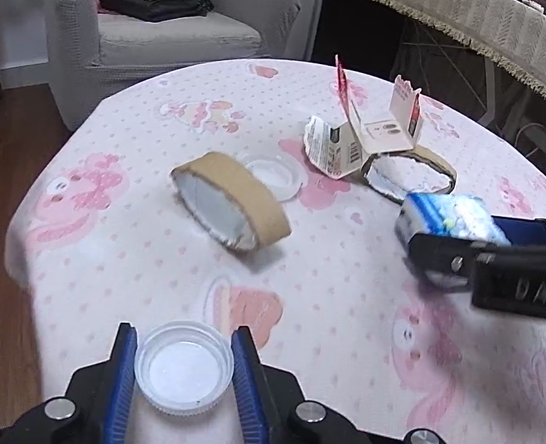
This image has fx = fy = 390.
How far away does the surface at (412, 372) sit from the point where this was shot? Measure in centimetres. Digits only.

16

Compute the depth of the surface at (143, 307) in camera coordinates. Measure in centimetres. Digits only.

15

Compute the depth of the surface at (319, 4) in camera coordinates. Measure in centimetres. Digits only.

137

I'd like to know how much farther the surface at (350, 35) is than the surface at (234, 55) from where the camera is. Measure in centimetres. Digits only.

45

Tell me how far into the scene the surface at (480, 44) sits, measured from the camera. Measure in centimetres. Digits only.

86

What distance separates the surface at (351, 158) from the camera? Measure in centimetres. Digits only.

26

